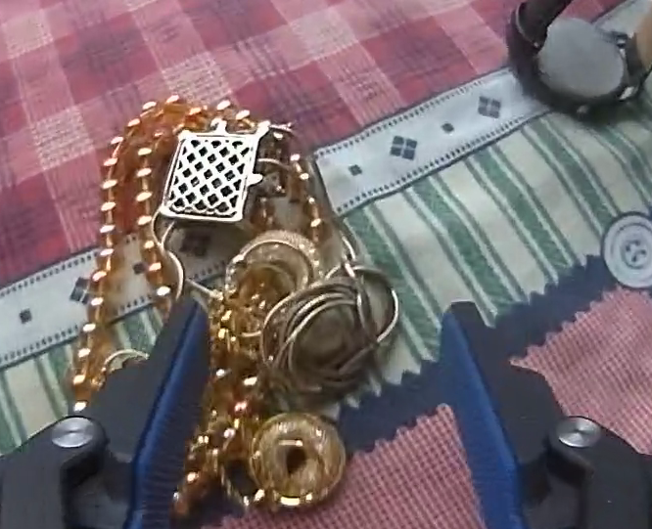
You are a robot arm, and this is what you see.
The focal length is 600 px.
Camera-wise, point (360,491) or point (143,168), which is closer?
Point (360,491)
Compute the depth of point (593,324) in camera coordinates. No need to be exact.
Approximately 16 centimeters
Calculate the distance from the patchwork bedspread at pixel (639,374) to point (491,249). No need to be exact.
Approximately 6 centimeters
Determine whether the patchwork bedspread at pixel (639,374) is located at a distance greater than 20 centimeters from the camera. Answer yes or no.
No
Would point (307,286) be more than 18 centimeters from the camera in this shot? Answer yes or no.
No
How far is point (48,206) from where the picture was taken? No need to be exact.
Approximately 16 centimeters
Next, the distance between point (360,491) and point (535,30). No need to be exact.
Approximately 14 centimeters
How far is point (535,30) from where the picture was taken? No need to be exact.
Approximately 17 centimeters
